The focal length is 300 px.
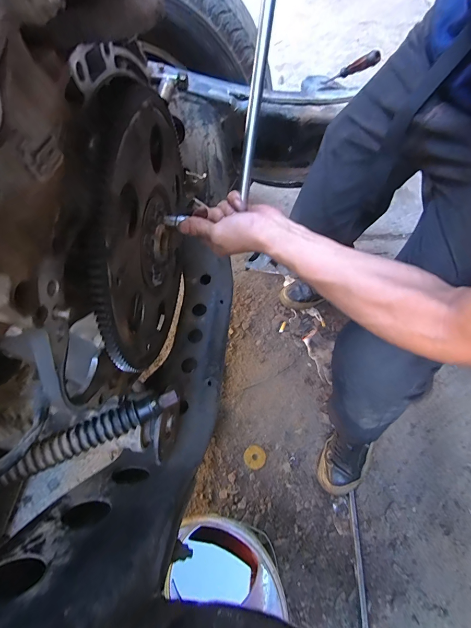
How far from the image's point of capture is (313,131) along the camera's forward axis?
2.060 feet

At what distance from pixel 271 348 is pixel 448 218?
66.3 centimetres

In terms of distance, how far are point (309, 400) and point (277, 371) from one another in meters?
0.128

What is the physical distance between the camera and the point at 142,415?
1.246 ft

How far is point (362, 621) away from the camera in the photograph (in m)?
0.660

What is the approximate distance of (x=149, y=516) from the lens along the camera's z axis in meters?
0.346

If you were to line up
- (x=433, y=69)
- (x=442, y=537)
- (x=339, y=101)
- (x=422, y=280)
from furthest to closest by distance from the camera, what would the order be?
(x=442, y=537), (x=339, y=101), (x=433, y=69), (x=422, y=280)

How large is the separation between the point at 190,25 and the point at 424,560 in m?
1.343

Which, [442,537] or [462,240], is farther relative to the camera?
[442,537]

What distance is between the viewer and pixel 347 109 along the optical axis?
0.505m

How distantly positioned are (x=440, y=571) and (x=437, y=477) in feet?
0.638

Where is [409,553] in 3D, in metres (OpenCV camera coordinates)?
(0.410, 0.563, 0.703)

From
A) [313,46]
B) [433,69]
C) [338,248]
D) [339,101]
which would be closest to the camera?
[338,248]

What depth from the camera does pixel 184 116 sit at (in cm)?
57.2

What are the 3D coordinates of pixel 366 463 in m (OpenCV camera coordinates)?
(0.332, 0.378, 0.756)

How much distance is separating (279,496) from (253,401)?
24.8cm

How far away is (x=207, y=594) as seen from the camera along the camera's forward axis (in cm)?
88.0

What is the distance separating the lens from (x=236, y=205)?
38.5 cm

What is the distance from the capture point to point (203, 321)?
2.056 feet

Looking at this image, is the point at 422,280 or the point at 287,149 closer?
the point at 422,280

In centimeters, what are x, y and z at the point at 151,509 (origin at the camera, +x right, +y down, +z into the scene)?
(-10.1, 23.5, 36.0)

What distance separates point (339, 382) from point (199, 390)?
9.93 inches

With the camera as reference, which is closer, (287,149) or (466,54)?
(466,54)
